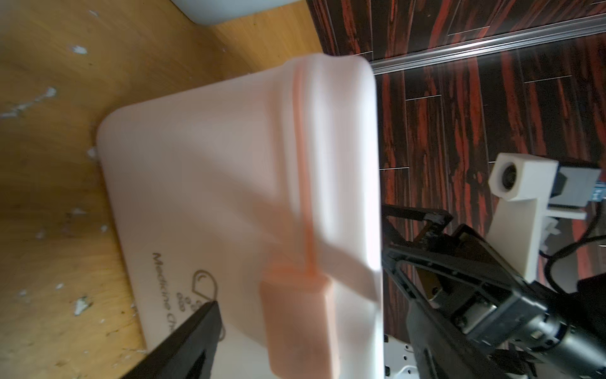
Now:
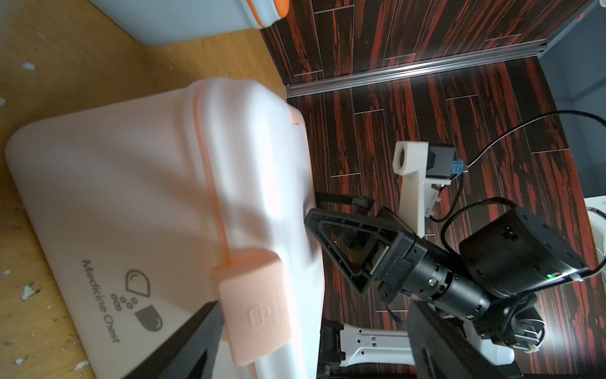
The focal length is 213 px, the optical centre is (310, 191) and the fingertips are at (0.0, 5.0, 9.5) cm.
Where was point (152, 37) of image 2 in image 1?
[205, 14]
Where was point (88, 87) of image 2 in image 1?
[141, 74]
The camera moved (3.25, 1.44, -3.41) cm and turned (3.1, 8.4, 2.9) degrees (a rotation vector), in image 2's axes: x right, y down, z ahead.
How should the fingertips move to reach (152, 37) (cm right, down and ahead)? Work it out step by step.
Same point in image 1: (205, 14)
Lens distortion: small
With the camera's turn undone = (205, 14) rotated by (-3.1, -8.4, -2.9) degrees = (159, 24)
Disparity in y = 24 - 37 = -13 px
Pixels from centre = 24 - 191 = -167 px
Depth = (focal length * move down - pixels from centre * move ahead) / disparity = (213 * 1.44 - (-167) * (-3.41)) / (-13) = (306.72 - 569.47) / (-13) = -262.75 / (-13) = 20.2 cm
Right of the camera: about -15.1 cm
Down from the camera: about -13.8 cm
Offset = (right, down, depth) - fingertips = (-15.1, -13.8, 20.2) - (0.0, 5.0, 9.5) = (-15.1, -18.8, 10.7) cm
Between the fingers? no
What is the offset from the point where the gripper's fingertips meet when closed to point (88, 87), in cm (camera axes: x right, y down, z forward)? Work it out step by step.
Same point in image 1: (141, 74)
Lens distortion: small
With the camera's turn undone = (141, 74) rotated by (-3.1, -8.4, -2.9) degrees = (83, 84)
Disparity in x = 83 - 88 = -5 px, too small to triangulate
Depth: about 16.7 cm
Right of the camera: about -17.5 cm
Down from the camera: about -7.7 cm
Offset = (right, down, depth) - fingertips = (-17.5, -7.7, 16.7) - (0.0, 5.0, 9.5) = (-17.5, -12.7, 7.2) cm
Between the fingers? no
